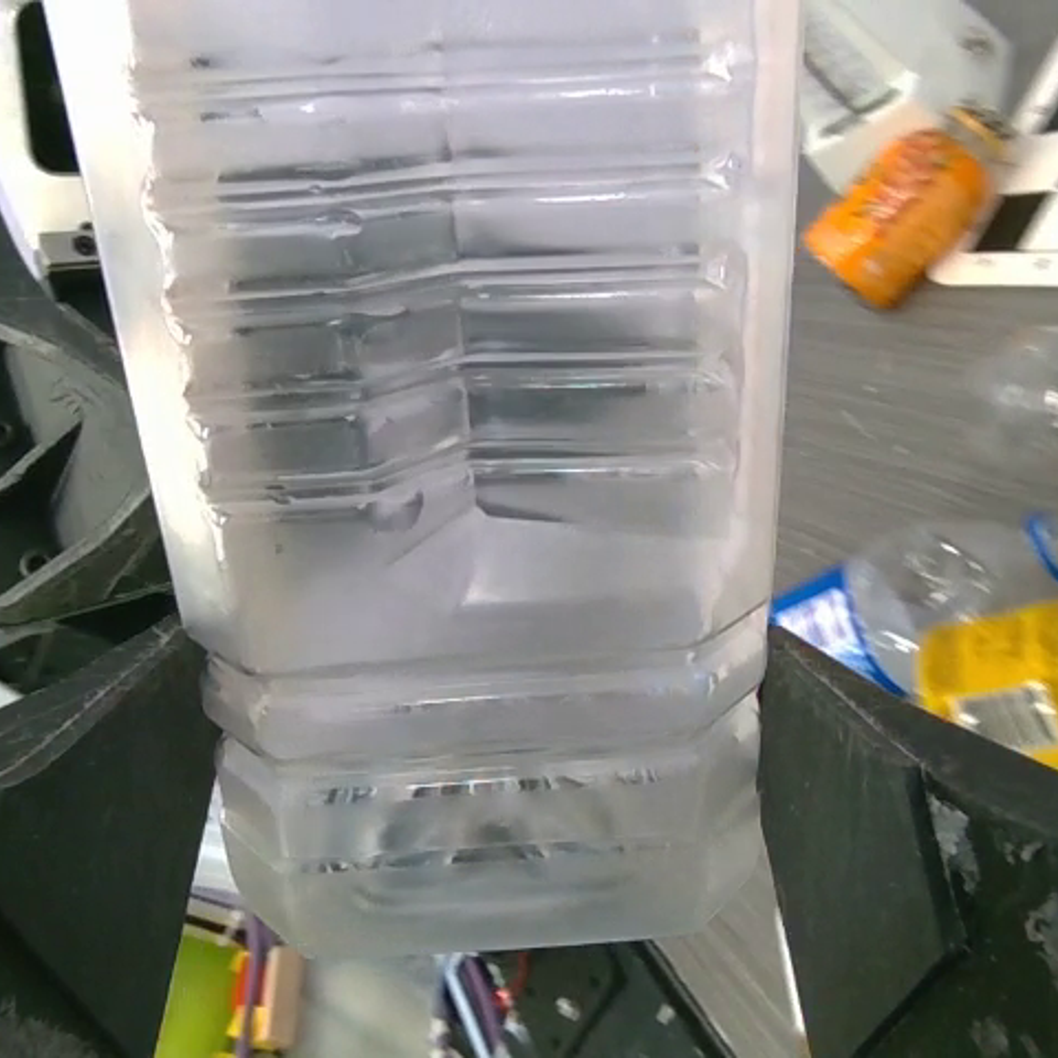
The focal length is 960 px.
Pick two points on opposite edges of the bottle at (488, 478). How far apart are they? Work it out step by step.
Physical size ≈ 7.3 cm
Edges: (150, 478), (776, 478)
Size in the image = 776 - 150 = 626 px
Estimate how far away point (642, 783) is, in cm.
12.1
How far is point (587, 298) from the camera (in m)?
0.10
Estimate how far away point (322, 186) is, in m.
0.10
